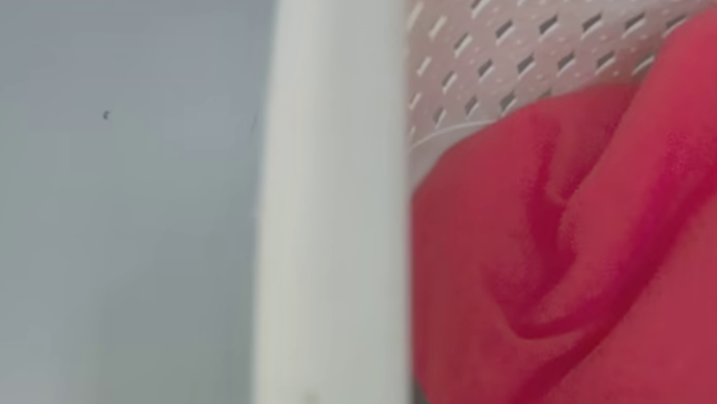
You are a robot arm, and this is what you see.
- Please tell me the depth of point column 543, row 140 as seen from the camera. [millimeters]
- About 159 mm
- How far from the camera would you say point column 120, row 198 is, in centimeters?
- About 18.6 cm
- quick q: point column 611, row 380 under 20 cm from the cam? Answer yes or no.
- Yes
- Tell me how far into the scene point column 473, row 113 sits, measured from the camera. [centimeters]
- About 17.4 cm
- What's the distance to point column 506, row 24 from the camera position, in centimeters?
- About 15.3 cm
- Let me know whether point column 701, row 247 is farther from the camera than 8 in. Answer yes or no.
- No
